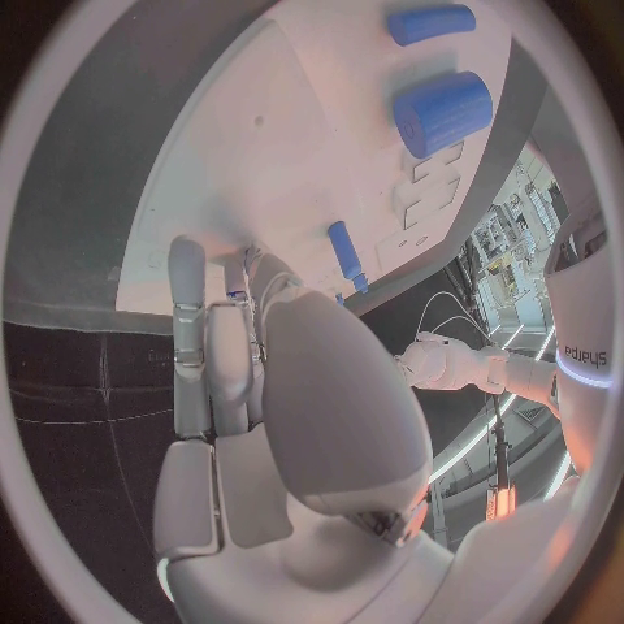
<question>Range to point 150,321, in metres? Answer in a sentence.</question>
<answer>The camera is separated from point 150,321 by 0.180 metres.</answer>
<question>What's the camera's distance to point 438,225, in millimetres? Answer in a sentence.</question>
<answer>The z-distance from the camera to point 438,225 is 235 millimetres.</answer>
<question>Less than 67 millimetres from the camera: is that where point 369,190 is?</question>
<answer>nope</answer>
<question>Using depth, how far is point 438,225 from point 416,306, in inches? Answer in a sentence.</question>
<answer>The straight-line distance between point 438,225 and point 416,306 is 22.0 inches.</answer>
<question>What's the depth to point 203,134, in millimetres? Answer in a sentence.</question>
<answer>Measured from the camera, point 203,134 is 60 millimetres away.</answer>
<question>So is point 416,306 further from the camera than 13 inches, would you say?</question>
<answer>yep</answer>
